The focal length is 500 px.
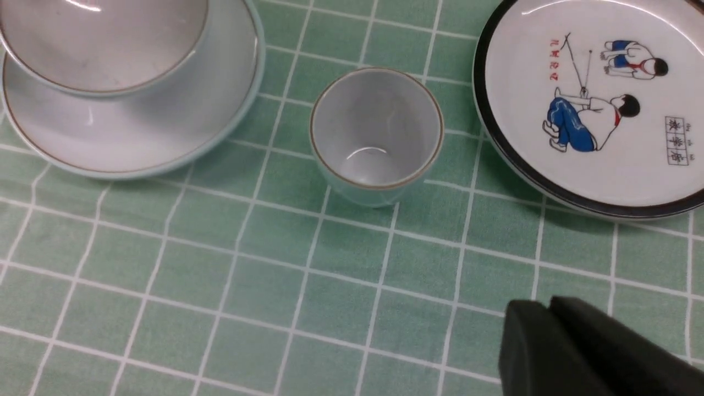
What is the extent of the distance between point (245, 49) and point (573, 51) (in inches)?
9.44

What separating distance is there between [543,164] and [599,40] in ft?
0.372

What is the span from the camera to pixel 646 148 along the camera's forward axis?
348mm

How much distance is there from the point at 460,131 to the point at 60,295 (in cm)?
28.8

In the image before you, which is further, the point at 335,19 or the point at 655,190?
the point at 335,19

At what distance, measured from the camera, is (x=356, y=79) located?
0.285 m

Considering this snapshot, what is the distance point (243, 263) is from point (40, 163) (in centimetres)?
16.1

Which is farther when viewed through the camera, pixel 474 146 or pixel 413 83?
pixel 474 146

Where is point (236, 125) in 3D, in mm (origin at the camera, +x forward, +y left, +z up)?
(337, 85, 55)

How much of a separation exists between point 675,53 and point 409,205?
0.229 metres

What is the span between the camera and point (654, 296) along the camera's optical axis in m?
0.325

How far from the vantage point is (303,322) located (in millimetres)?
317

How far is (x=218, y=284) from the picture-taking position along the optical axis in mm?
324

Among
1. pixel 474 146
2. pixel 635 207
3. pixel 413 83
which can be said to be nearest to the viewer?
pixel 413 83

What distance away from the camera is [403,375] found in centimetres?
30.8

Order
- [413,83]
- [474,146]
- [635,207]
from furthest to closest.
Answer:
[474,146]
[635,207]
[413,83]

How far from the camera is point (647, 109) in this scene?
1.170 ft

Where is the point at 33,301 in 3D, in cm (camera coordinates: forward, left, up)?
(32.0, 21.0, -6.0)

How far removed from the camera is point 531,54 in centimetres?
36.8

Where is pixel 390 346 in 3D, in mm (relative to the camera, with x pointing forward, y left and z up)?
(313, -18, -87)

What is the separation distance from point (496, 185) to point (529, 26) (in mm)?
125

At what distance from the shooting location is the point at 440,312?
0.319m

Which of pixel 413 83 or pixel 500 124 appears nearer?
pixel 413 83
